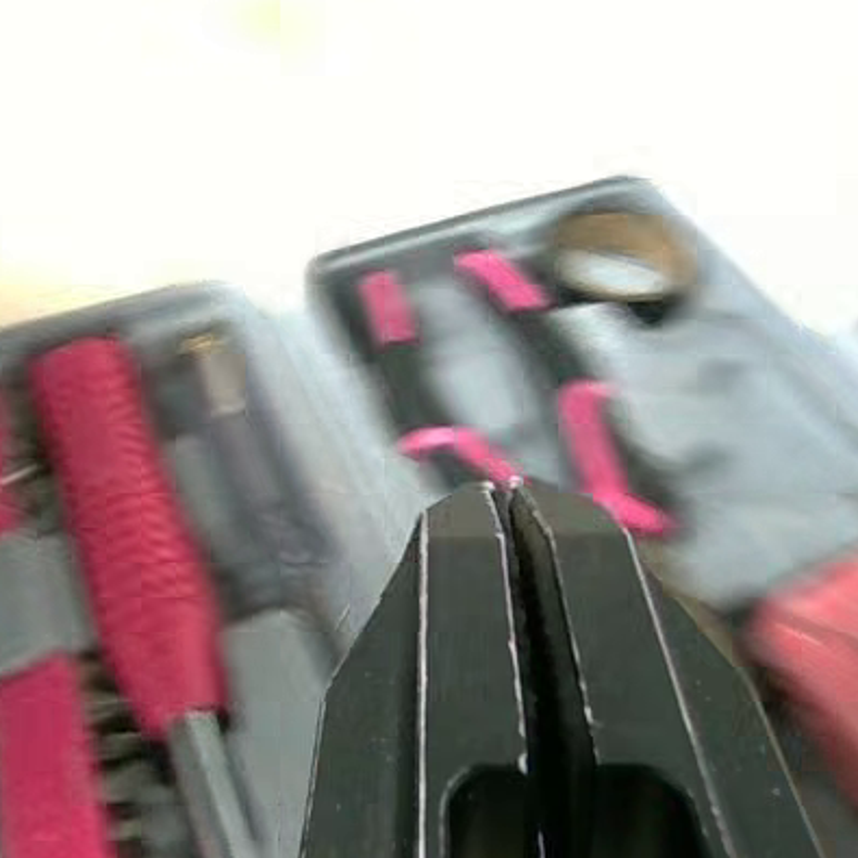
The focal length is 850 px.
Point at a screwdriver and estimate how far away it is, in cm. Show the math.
Location: (150, 587)
Edges: (113, 675), (220, 645)
Apparent span = sqrt((220 - 113)**2 + (675 - 645)**2) = 111 px
Actual span ~ 2.0 cm
Distance = focal length * actual span / apparent span = 850 * 2.0 / 111 = 15.3 cm
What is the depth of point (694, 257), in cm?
22.8
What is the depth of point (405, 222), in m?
0.248
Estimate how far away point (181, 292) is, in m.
0.214
